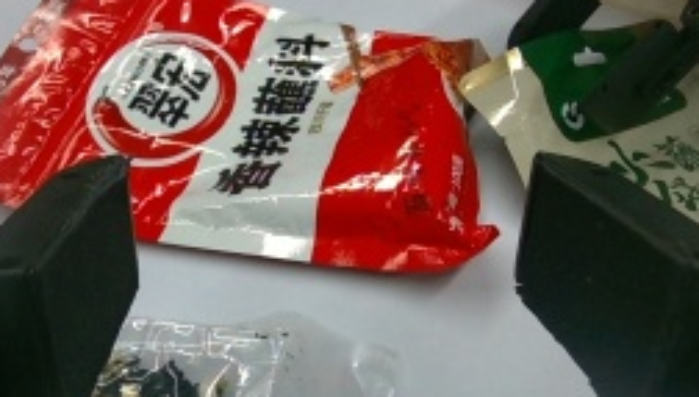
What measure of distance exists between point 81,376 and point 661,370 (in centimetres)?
7.8

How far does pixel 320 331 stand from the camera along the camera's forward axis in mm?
200

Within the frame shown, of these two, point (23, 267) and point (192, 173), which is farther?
point (192, 173)

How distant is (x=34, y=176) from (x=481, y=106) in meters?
0.181

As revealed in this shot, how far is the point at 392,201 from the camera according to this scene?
216 mm

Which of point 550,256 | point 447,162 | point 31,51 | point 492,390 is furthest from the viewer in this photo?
point 31,51

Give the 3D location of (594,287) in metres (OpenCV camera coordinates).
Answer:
(0.036, 0.013, 0.091)

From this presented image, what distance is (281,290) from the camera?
8.34 inches

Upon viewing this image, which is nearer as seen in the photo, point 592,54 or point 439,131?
point 439,131

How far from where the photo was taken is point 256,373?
0.587 feet

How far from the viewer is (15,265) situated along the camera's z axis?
70 mm

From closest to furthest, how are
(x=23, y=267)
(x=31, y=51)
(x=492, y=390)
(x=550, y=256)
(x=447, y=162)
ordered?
(x=23, y=267) → (x=550, y=256) → (x=492, y=390) → (x=447, y=162) → (x=31, y=51)

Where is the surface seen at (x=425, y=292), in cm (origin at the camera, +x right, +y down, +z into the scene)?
(2.6, 3.3, 21.4)

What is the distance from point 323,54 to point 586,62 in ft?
0.383

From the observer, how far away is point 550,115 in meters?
0.254

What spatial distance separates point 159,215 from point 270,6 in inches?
6.77

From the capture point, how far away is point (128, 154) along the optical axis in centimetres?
24.4

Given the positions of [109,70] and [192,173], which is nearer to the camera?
[192,173]

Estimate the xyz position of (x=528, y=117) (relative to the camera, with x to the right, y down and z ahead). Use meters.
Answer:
(0.071, -0.032, 0.249)

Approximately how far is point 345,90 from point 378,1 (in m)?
0.104

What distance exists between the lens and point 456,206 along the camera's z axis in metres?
0.218

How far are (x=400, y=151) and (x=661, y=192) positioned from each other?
0.340 ft

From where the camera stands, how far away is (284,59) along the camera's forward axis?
0.959ft
